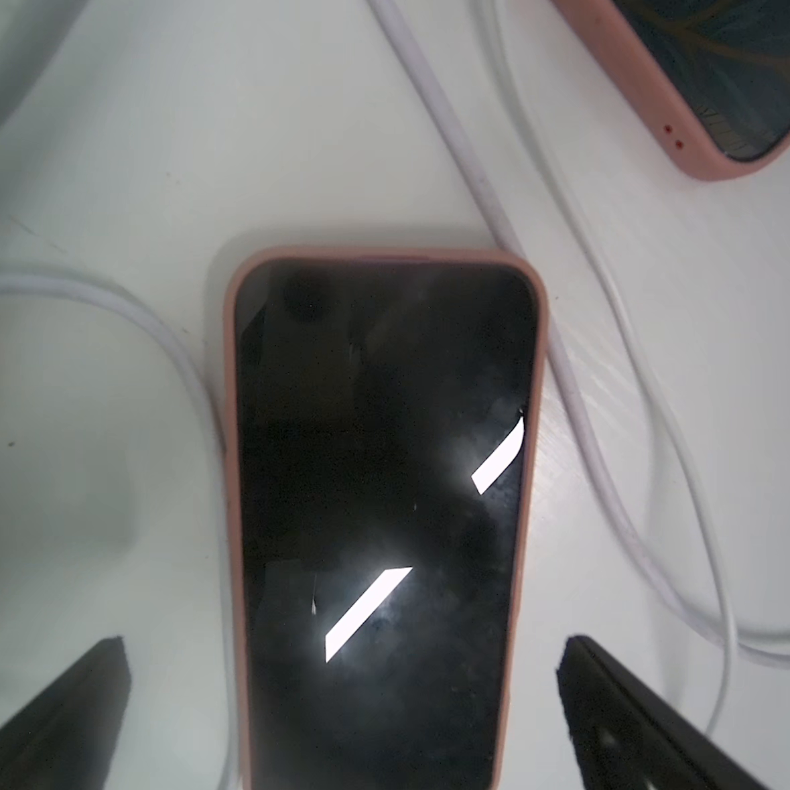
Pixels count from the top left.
Query: If I wanted my jaws lined up with the pink-cased phone at (662, 102), how far would I slide sideways? Roughly is fine.
Result: Right: 7 centimeters.
Query: From this vantage point, how far off is the pink-cased phone at (662, 102)? Roughly is fine.
Result: 10 centimeters.
